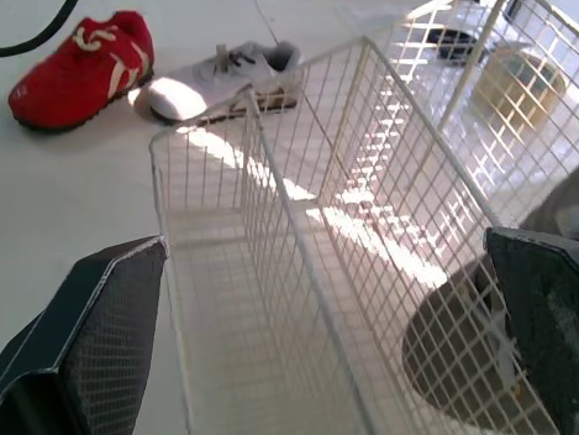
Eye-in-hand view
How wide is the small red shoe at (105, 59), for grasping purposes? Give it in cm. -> About 7.3 cm across.
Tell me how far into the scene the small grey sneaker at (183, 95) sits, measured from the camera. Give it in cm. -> Close to 46.6 cm.
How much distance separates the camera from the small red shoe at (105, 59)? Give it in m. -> Around 0.459 m.
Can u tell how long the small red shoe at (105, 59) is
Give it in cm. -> 15.6 cm end to end.
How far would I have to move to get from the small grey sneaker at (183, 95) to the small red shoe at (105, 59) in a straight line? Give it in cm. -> My estimate is 8.1 cm.
